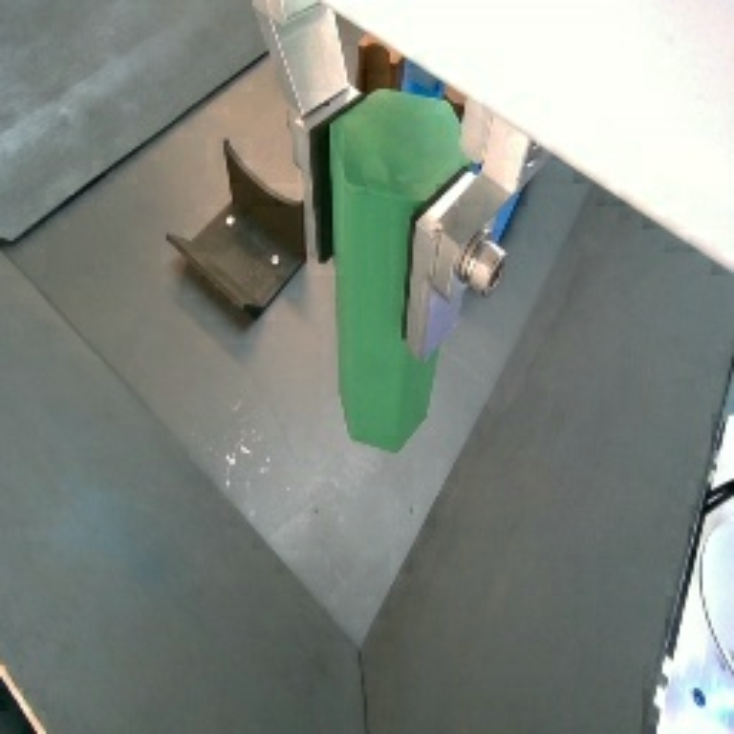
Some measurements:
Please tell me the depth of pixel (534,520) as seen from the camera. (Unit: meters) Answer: It's about 0.345 m away.
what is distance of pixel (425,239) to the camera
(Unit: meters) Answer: Maybe 0.111 m.
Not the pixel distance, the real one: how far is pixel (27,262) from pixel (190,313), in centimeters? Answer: ~20.3 cm
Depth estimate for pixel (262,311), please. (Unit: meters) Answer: It's 0.514 m away.
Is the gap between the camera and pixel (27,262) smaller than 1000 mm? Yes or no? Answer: yes
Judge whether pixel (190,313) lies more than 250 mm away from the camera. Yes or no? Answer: yes
